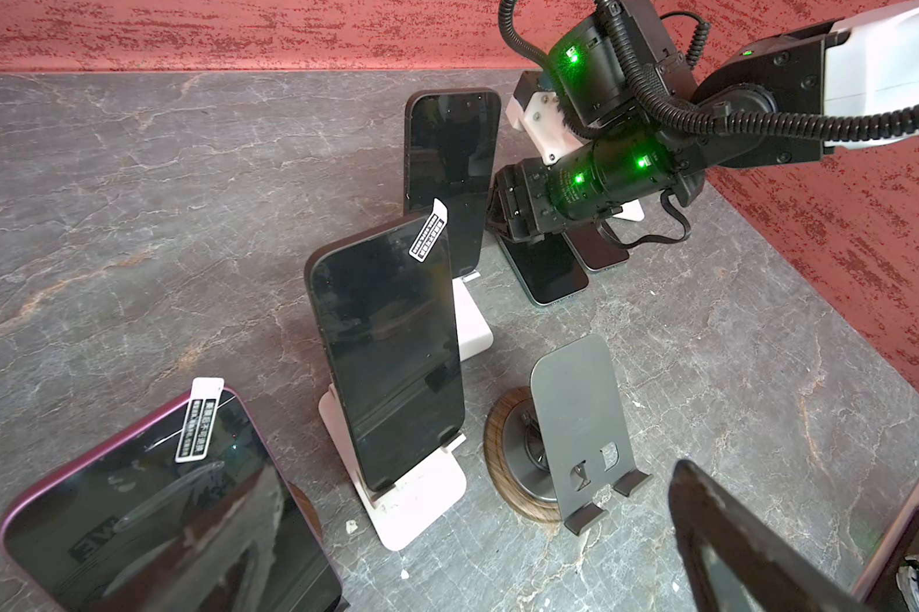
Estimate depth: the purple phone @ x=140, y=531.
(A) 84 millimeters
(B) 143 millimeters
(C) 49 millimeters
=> B
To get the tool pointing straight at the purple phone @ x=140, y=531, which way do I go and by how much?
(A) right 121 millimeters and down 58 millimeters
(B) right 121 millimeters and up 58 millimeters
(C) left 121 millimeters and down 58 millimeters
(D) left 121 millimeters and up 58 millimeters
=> C
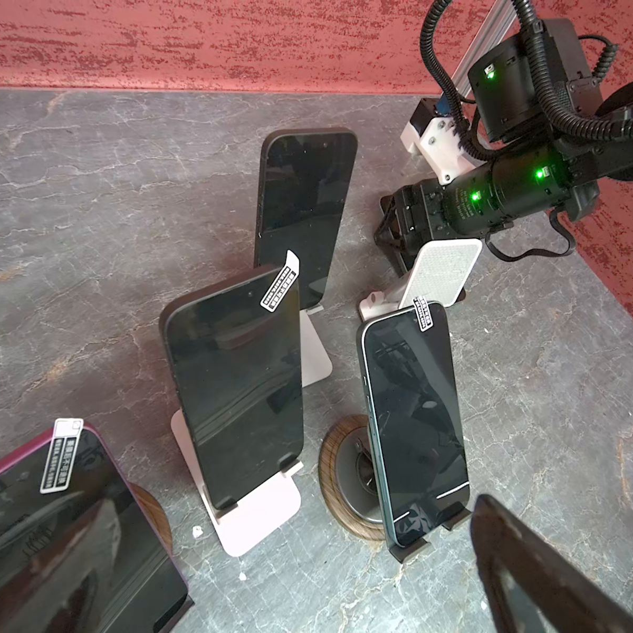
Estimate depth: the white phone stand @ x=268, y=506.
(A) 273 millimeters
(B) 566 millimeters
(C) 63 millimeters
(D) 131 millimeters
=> A
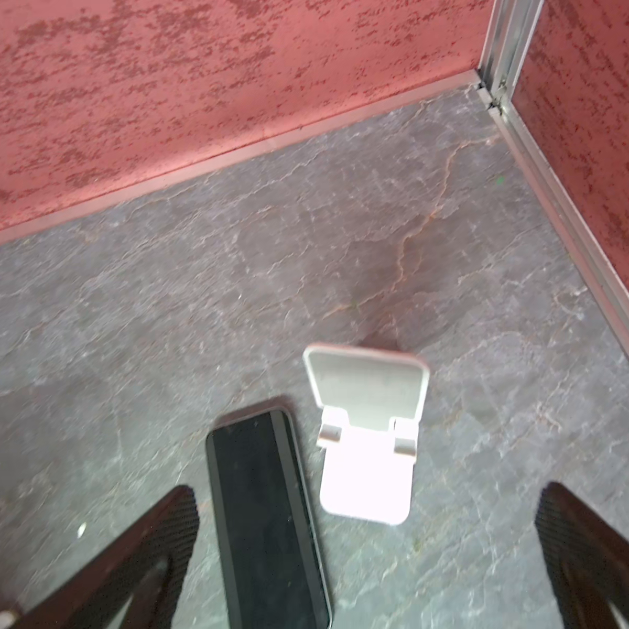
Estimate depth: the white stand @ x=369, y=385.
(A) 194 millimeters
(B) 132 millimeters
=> A
